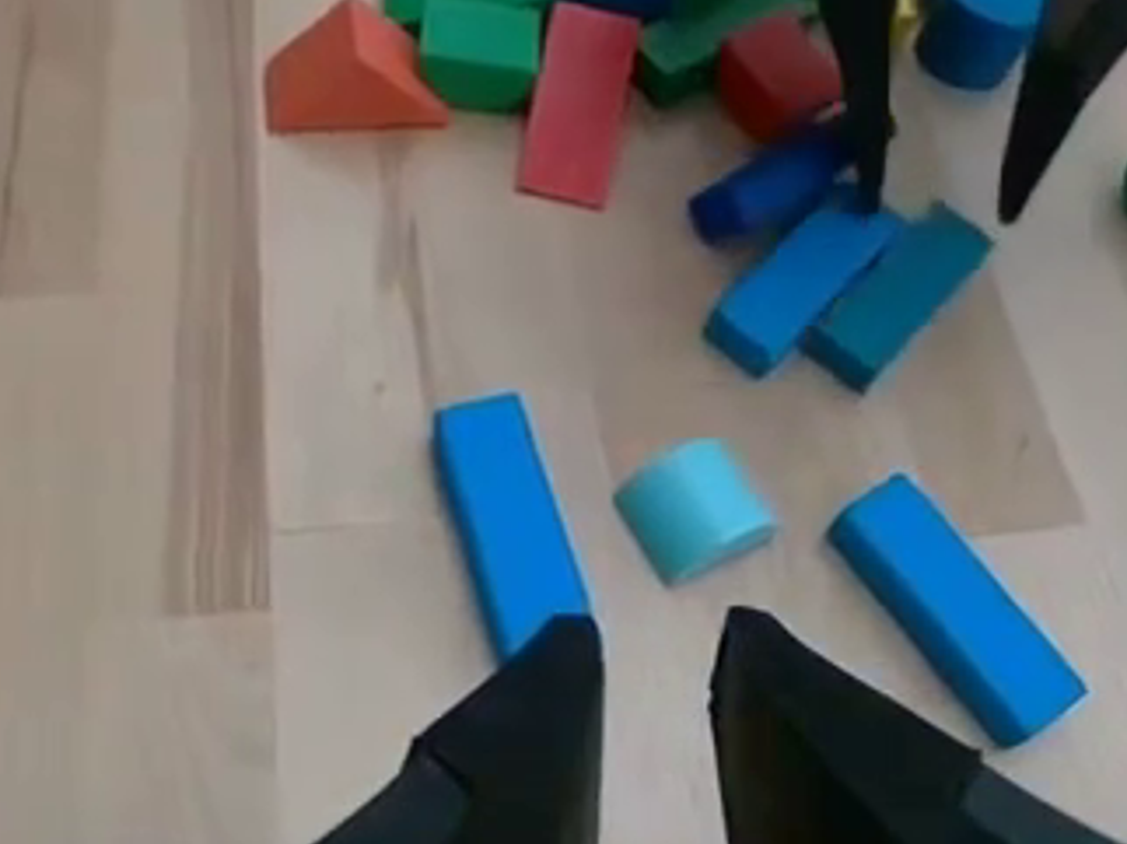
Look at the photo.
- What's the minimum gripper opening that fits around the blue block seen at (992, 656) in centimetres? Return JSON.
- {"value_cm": 2.8}
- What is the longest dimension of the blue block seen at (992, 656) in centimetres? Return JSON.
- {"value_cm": 7.4}
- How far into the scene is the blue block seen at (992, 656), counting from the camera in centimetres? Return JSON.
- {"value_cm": 29.6}
